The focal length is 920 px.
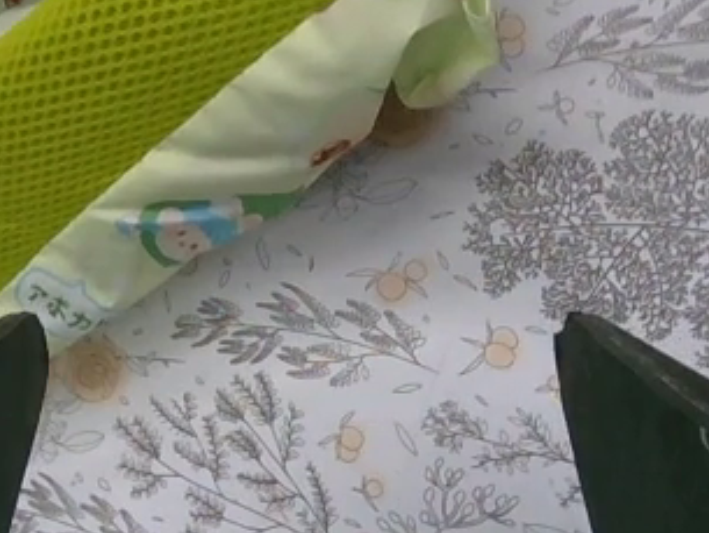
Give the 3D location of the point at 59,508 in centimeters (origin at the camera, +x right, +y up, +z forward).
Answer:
(-12.9, -10.5, 39.6)

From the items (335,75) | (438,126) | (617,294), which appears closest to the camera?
(335,75)

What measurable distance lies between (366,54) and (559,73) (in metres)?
0.124

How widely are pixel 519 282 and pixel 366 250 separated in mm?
60

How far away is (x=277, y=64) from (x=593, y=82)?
13.8 centimetres

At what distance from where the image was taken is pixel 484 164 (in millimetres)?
342

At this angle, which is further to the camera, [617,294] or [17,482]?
[617,294]

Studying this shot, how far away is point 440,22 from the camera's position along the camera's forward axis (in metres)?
0.237

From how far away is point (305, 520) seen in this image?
359 millimetres

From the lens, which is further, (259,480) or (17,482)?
(259,480)

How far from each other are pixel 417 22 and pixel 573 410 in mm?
118

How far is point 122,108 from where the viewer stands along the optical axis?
0.850ft

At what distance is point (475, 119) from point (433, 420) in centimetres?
11.3

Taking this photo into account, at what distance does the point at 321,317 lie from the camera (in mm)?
360

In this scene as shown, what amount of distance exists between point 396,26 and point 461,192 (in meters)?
0.123

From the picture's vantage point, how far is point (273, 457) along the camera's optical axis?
0.364 metres

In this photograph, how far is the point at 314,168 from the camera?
269mm

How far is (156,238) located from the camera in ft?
0.969

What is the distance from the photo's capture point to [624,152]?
32.5 cm

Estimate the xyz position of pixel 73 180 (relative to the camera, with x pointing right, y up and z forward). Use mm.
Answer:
(-88, 27, 279)

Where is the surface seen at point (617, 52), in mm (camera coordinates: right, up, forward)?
(94, 77, 327)

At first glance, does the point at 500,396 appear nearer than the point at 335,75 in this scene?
No

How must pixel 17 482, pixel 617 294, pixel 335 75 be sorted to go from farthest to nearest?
pixel 617 294 → pixel 335 75 → pixel 17 482
